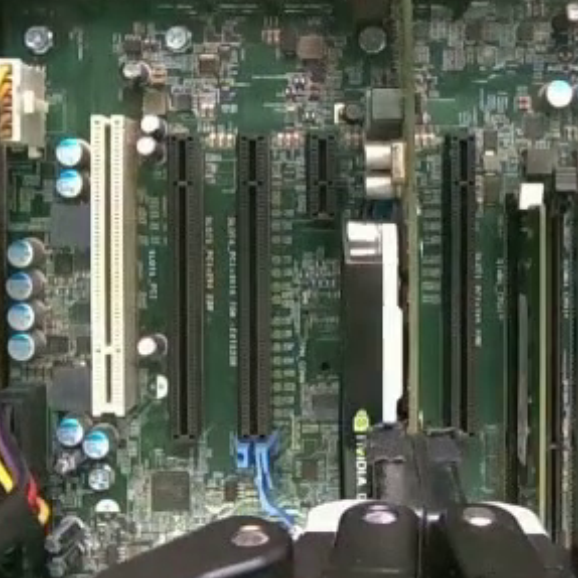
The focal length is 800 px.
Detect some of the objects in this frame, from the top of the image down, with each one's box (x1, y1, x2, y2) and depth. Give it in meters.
- white PCI slot: [91, 115, 139, 417]; 0.226 m
- black RAM slot: [441, 131, 477, 433]; 0.236 m
- black PCI slot: [304, 131, 338, 222]; 0.229 m
- black PCI slot: [236, 135, 272, 437]; 0.229 m
- black PCI slot: [167, 135, 205, 439]; 0.233 m
- black RAM slot: [540, 195, 568, 542]; 0.237 m

